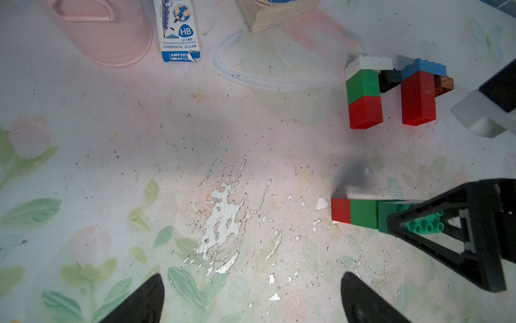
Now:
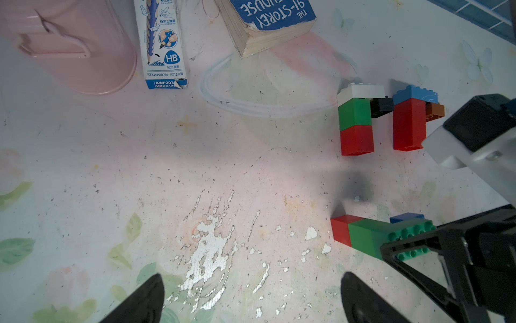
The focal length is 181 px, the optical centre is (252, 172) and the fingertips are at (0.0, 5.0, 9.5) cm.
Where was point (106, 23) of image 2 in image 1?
out of view
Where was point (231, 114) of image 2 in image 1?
[242, 86]
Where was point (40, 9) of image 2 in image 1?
out of view
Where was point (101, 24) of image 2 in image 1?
out of view
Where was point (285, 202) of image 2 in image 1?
[296, 172]
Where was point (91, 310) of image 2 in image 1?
[112, 269]
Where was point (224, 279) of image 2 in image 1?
[238, 244]
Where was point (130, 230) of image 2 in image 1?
[148, 194]
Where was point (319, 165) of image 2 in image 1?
[328, 137]
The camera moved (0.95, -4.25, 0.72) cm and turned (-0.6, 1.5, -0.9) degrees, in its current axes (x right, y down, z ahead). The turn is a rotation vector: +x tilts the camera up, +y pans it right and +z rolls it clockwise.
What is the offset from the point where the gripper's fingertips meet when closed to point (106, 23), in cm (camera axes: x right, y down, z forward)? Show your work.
Same point in image 1: out of view, so can't triangulate
Depth by eye ≈ 16.2 cm
Right of the camera ≈ -13.0 cm
Down from the camera ≈ -12.6 cm
Offset = (right, down, depth) - fingertips = (-13.0, -12.6, 16.2) - (0.0, 5.0, 9.5) = (-13.0, -17.6, 6.7) cm
Between the fingers? no
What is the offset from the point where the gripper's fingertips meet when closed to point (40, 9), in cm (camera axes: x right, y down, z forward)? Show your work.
Same point in image 1: out of view, so can't triangulate
Depth by eye ≈ 11.9 cm
Right of the camera ≈ -13.9 cm
Down from the camera ≈ -10.1 cm
Offset = (right, down, depth) - fingertips = (-13.9, -10.1, 11.9) - (0.0, 5.0, 9.5) = (-13.9, -15.1, 2.4) cm
Between the fingers? no
